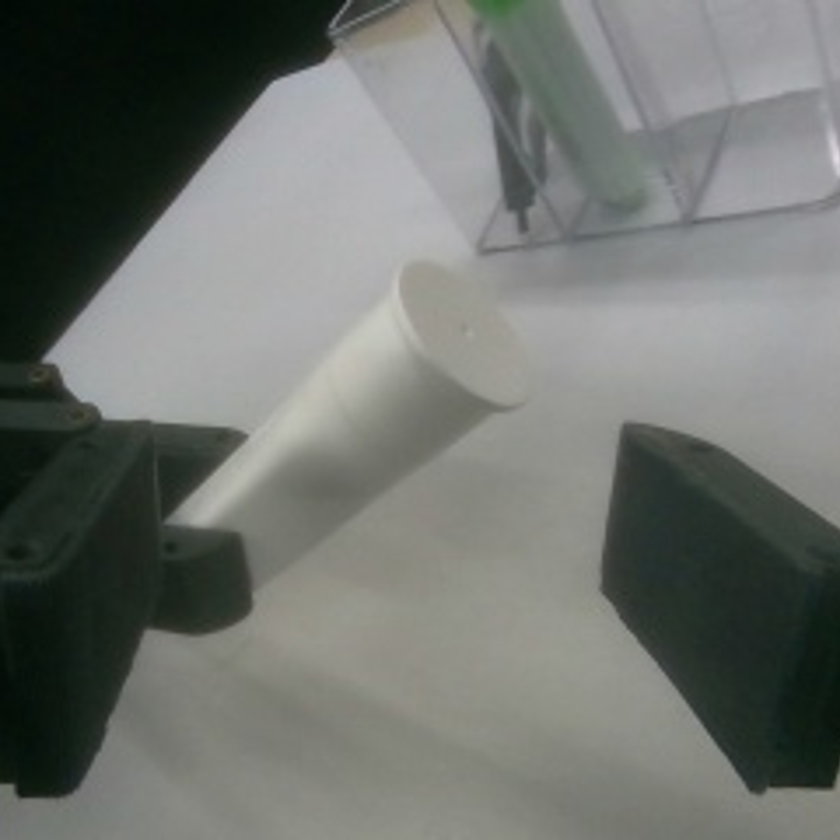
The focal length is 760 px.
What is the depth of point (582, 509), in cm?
19.7
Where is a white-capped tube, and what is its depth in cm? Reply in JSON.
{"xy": [421, 372], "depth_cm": 10.3}
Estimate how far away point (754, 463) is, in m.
0.177
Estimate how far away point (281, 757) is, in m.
0.205
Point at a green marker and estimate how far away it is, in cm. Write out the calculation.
Pixel: (607, 166)
Edge pixels: (540, 112), (597, 77)
Size in the image = √((597 − 540)² + (112 − 77)²) = 67 px
Actual size ≈ 1.9 cm
Distance = focal length × actual size / size in the image = 760 × 1.9 / 67 = 21.6 cm
